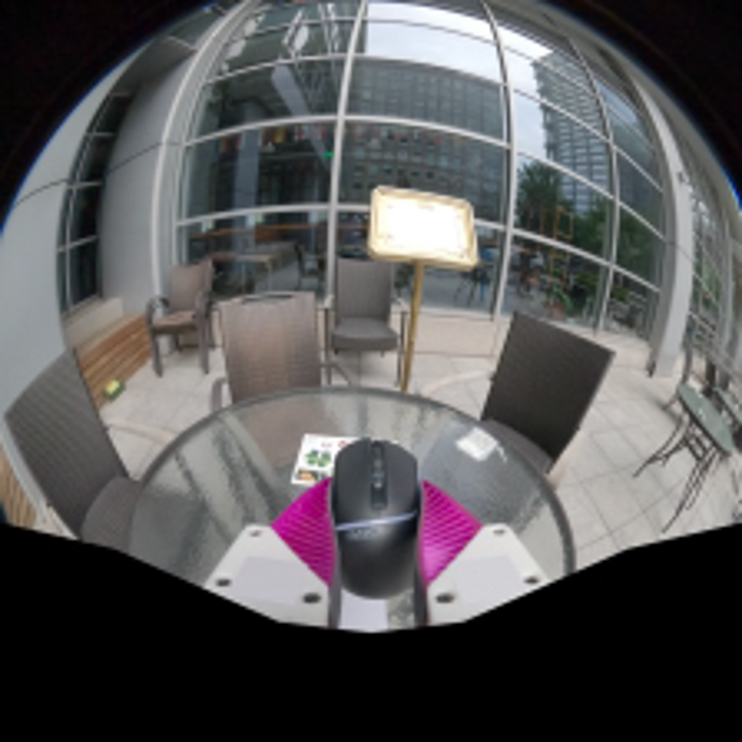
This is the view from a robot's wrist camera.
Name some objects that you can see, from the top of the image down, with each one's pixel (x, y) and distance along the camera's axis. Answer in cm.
- palm tree: [538, 187], 240.4 cm
- gold sign stand: [422, 230], 103.2 cm
- brown wicker chair: [190, 289], 247.6 cm
- brown wicker chair: [362, 289], 254.2 cm
- brown wicker chair: [269, 342], 137.9 cm
- brown wicker chair: [544, 382], 110.2 cm
- white card: [316, 458], 60.2 cm

